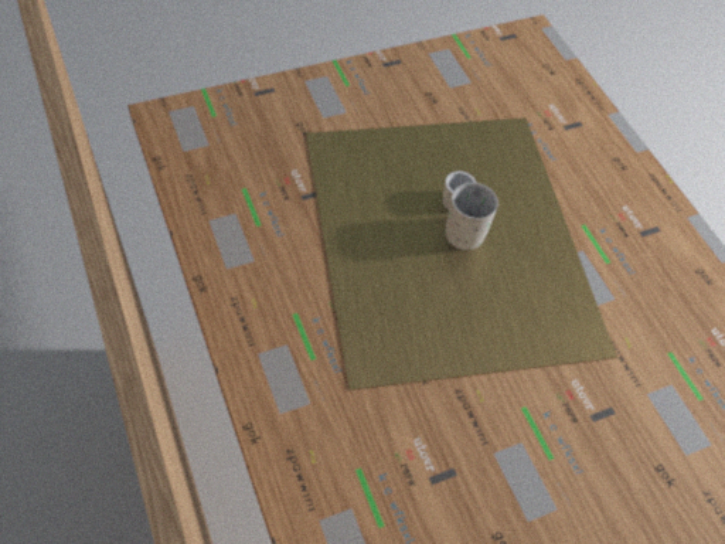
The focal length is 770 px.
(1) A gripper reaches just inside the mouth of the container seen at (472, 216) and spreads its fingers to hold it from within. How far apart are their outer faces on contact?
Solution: 6.6cm
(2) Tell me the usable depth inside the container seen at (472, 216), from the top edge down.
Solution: 7.8cm
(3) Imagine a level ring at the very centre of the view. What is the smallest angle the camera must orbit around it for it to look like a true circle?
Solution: 34 degrees
